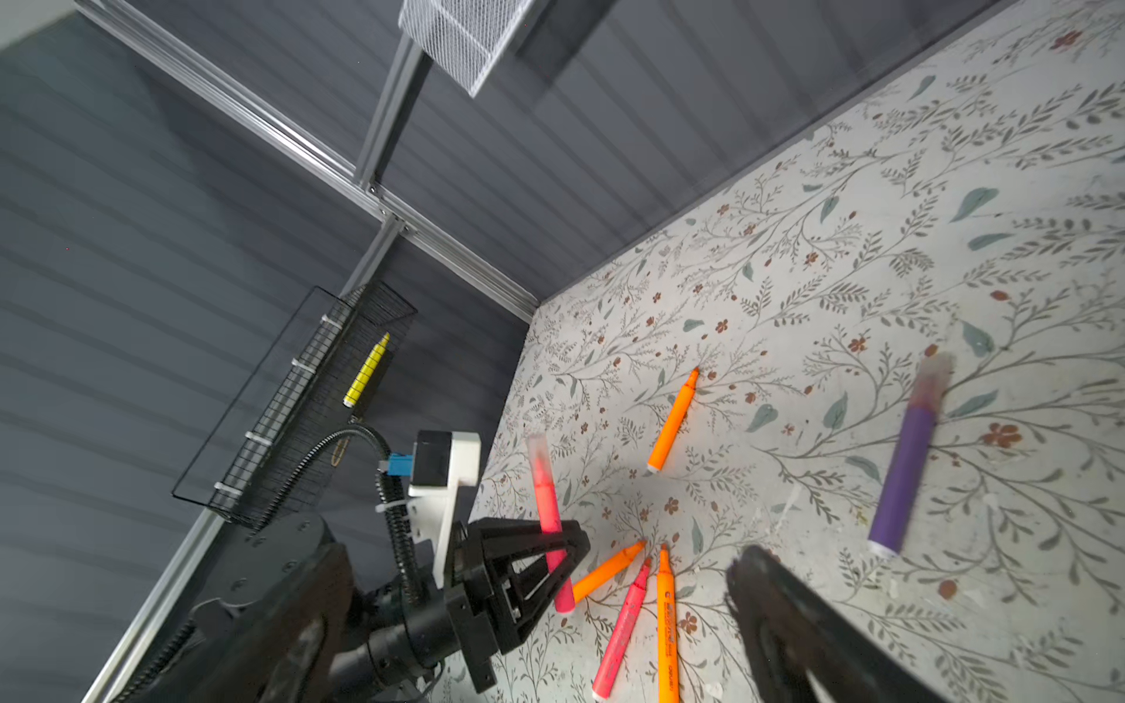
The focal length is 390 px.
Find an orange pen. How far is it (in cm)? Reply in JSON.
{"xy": [685, 396], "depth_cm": 44.2}
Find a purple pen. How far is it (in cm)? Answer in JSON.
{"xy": [908, 462], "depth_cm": 26.0}
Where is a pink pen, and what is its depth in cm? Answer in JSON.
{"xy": [623, 631], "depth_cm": 36.8}
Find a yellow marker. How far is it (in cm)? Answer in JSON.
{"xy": [381, 347], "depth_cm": 62.4}
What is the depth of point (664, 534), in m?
0.393
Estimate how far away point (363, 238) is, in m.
0.817
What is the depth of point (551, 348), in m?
0.797
